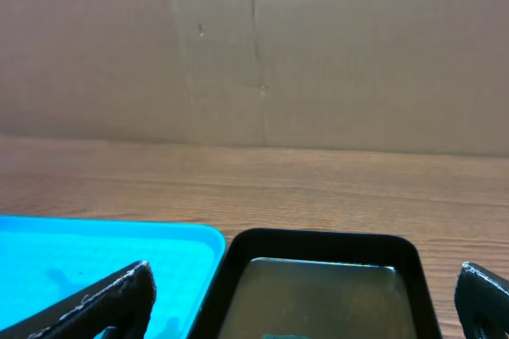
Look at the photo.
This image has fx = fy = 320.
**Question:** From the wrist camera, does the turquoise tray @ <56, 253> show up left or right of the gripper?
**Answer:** left

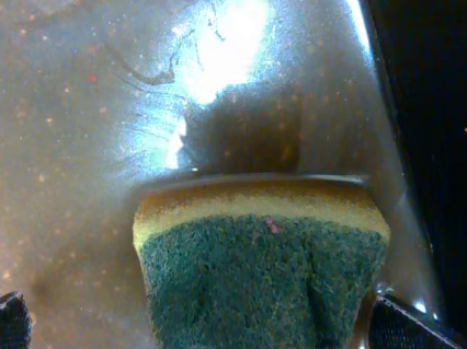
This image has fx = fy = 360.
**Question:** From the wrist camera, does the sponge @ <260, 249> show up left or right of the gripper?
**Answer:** right

